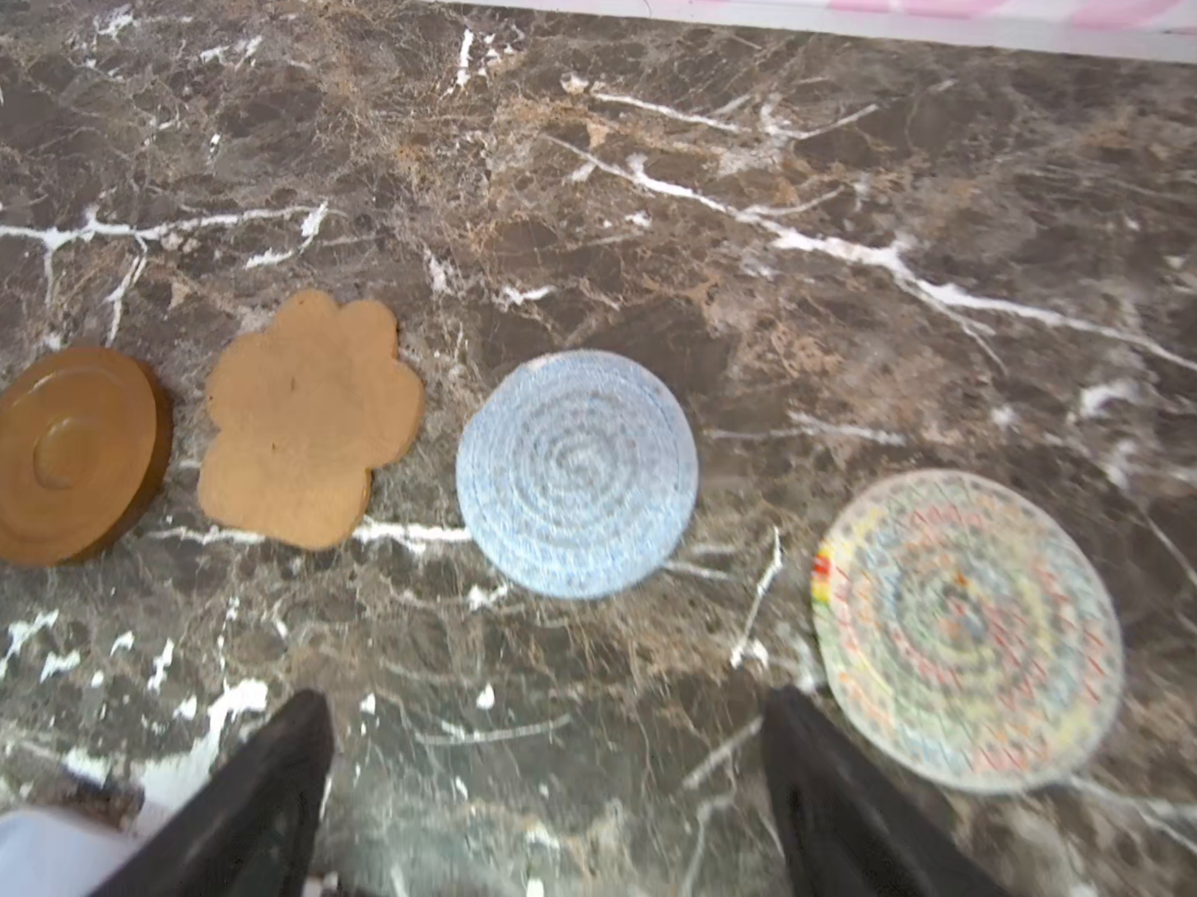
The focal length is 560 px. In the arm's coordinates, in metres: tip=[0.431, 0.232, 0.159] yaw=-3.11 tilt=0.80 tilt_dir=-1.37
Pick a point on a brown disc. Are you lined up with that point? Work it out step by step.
Brown disc: pixel (67, 457)
Where the gripper would land, going straight down: (593, 645)
Gap right in the image ≈ -0.271 m
Gap up in the image ≈ 0.084 m
Image right, in the arm's axes = (cos(yaw), sin(yaw)) = (cos(-3.11), sin(-3.11)) = (-1.000, -0.032)
Image up, in the arm's axes = (-sin(yaw), cos(yaw)) = (0.032, -1.000)
Move = gap right × image right + gap up × image up = -0.271 × (-1.000, -0.032) + 0.084 × (0.032, -1.000) = (0.274, -0.075) m
Target = tip + move = (0.431, 0.232) + (0.274, -0.075) = (0.705, 0.157) m
Length of the move = √(0.274² + (-0.075)²) = 0.284 m
Lined up (within 0.02 m)? 0.284 ≥ 0.02, so no
